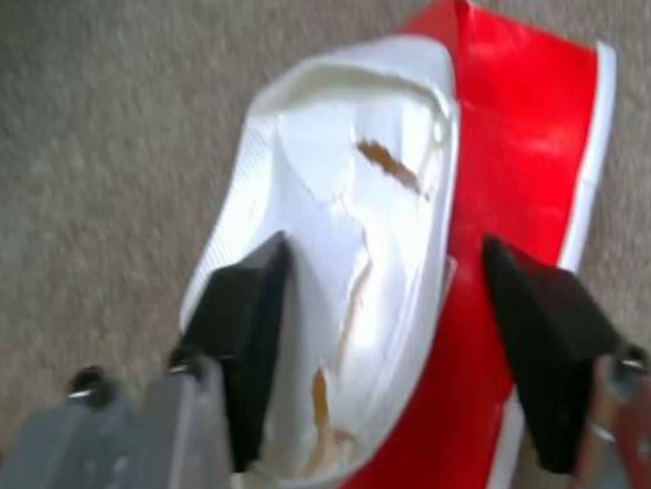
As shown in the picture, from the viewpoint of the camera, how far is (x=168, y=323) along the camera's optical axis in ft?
0.533

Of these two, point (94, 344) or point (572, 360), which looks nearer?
point (572, 360)

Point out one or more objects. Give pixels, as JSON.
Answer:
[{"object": "crushed cup", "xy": [420, 254]}]

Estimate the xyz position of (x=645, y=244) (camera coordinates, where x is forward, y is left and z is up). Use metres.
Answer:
(0.150, -0.116, 0.000)

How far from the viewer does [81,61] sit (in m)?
0.175

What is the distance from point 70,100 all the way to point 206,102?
5.4cm

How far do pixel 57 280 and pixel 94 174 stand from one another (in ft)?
0.107

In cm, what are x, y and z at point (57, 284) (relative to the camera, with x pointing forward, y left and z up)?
(16.8, 10.1, -1.2)

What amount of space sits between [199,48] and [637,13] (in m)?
0.167

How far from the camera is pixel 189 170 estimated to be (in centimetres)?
16.7

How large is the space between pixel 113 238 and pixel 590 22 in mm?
190

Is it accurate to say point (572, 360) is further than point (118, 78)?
No

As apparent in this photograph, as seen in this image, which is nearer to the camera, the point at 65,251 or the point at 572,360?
the point at 572,360

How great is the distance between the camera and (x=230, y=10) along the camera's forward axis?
0.564 ft

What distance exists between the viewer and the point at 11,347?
16.7cm

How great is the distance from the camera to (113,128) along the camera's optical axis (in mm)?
172

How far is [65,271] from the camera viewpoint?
168mm

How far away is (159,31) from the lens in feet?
0.570
